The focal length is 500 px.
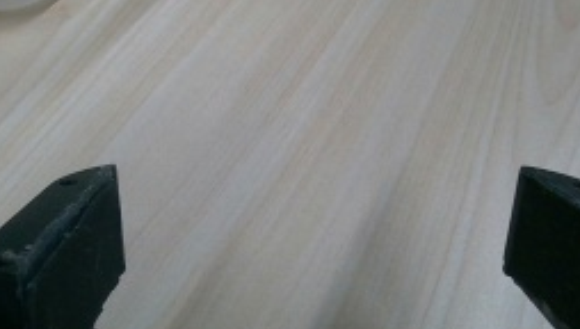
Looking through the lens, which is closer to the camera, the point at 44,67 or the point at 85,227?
the point at 85,227

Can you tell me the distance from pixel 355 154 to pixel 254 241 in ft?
0.141

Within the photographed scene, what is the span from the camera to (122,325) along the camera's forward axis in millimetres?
122

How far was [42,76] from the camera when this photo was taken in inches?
6.12

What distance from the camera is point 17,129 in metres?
0.145

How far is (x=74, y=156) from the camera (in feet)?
0.470

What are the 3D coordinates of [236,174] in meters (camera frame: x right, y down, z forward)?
(-0.016, 0.003, 0.147)

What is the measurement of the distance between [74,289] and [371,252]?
0.088 metres

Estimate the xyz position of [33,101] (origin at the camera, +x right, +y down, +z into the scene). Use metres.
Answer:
(-0.080, -0.020, 0.151)

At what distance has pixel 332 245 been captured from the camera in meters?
0.140

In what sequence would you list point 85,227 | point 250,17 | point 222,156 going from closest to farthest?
point 85,227
point 222,156
point 250,17

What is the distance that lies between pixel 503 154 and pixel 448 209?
0.031 m

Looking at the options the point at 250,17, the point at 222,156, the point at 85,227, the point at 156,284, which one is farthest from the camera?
the point at 250,17

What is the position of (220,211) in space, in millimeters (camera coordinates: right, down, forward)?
(-20, 13, 141)

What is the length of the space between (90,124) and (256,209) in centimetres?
5.8

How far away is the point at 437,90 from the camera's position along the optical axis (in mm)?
174

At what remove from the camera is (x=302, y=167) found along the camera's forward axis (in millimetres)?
152

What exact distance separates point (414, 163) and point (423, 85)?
33 millimetres

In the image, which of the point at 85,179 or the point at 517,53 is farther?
the point at 517,53

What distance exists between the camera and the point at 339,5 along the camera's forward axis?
18.9 centimetres

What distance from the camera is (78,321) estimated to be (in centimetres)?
7.3

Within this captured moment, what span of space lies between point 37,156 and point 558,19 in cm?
19.8

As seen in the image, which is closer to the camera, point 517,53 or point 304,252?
point 304,252
